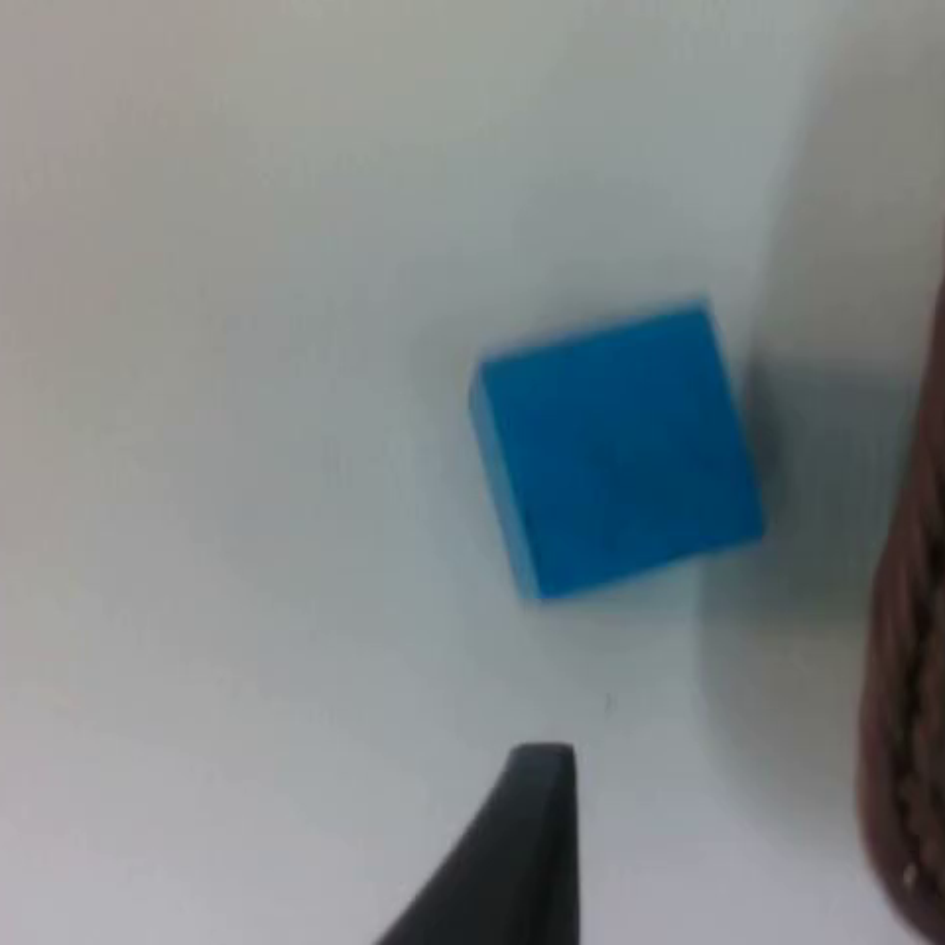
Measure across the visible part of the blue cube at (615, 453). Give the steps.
Real size ≈ 5.0 cm
Edge pixels: (583, 331), (647, 570)
Size in pixels = √((647 − 583)² + (570 − 331)²) = 247 px
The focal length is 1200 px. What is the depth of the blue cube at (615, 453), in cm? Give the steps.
Depth = focal length × real size / size in pixels = 1200 × 5.0 / 247 = 24.3 cm
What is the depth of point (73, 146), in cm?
27.8
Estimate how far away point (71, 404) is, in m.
0.275
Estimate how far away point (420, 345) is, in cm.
28.8
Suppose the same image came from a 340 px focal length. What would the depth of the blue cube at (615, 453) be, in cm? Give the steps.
Depth = focal length × real size / size in pixels = 340 × 5.0 / 247 = 6.9 cm
